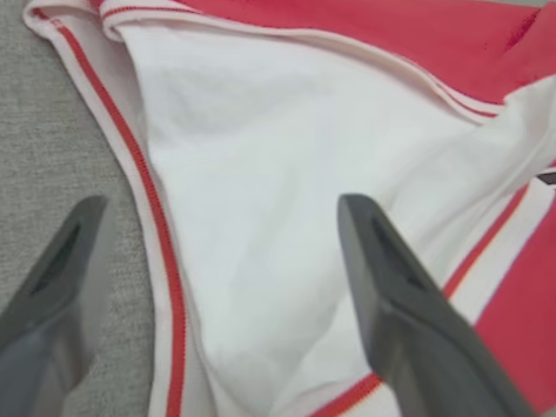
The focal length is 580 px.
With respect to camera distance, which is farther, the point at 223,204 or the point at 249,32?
the point at 249,32

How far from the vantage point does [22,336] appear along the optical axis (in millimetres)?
73

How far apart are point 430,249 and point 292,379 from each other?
0.068 meters

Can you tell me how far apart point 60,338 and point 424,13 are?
0.700 ft

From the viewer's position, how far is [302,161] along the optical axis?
7.40 inches

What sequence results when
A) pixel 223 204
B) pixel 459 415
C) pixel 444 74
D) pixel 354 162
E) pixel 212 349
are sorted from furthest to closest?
pixel 444 74 > pixel 354 162 > pixel 223 204 > pixel 212 349 > pixel 459 415

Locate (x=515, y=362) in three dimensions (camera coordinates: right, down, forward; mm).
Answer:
(72, 46, 182)

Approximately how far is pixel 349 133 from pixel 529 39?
11.6 cm

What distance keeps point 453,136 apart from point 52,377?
6.97 inches

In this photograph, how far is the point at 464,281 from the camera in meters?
0.183

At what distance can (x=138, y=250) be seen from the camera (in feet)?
0.513

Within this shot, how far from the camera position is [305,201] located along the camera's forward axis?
18.0 cm

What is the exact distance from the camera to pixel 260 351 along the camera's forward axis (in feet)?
0.480

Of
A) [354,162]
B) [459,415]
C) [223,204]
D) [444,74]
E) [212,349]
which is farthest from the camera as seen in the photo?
[444,74]

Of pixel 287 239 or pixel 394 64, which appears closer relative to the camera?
pixel 287 239

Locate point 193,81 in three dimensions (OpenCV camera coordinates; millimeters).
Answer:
(-26, -40, 179)

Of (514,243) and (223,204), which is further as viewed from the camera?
(514,243)

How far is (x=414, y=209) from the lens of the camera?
0.631ft

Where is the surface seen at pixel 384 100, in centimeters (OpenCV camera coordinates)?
(3.9, -4.0, 21.3)

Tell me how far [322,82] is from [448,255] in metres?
0.073

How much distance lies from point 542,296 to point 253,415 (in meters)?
0.110

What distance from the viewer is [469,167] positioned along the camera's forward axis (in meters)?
0.206

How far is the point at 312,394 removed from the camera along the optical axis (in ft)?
0.465
